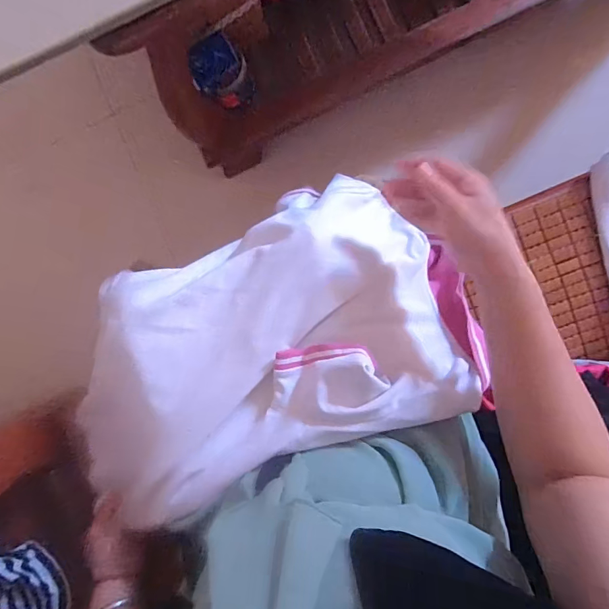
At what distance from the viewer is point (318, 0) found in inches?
27.76

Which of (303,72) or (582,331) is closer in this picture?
(582,331)

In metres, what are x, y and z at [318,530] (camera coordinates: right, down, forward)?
(0.008, 0.130, 0.227)

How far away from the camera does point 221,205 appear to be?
4.148 ft

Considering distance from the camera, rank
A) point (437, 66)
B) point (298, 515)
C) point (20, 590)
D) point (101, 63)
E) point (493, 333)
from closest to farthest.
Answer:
1. point (298, 515)
2. point (493, 333)
3. point (20, 590)
4. point (437, 66)
5. point (101, 63)

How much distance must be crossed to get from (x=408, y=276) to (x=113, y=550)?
0.50 m

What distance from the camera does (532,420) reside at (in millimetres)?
323

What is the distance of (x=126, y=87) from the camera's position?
1.02 meters

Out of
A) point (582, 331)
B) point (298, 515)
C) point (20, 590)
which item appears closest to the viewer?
point (298, 515)

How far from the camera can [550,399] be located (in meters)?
0.32

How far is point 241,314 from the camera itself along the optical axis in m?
0.44

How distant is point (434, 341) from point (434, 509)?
0.17m

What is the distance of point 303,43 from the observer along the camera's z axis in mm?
737

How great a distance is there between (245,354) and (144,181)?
941 millimetres

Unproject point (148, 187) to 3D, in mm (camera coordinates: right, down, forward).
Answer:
(-463, -347, 1188)

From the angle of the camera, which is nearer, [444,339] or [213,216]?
[444,339]

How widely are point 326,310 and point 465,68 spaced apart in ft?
2.00

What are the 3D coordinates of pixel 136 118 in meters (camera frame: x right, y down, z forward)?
(-0.449, -0.494, 1.068)

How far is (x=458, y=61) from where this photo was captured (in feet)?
2.38

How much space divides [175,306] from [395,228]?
280mm

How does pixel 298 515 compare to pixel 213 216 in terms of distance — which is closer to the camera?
pixel 298 515

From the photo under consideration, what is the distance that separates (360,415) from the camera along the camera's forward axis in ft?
1.22

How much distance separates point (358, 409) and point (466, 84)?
680mm
